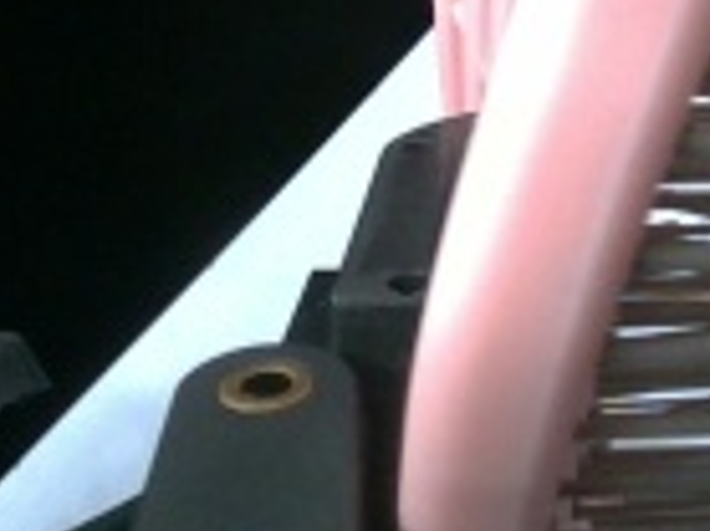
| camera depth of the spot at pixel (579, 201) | 5.4 centimeters |
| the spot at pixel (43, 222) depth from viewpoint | 120.0 centimeters |
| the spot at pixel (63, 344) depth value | 124.9 centimeters |
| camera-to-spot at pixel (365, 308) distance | 7.8 centimeters |
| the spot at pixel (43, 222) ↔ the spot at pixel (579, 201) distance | 119.1 centimeters |
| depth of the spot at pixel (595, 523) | 7.8 centimeters |
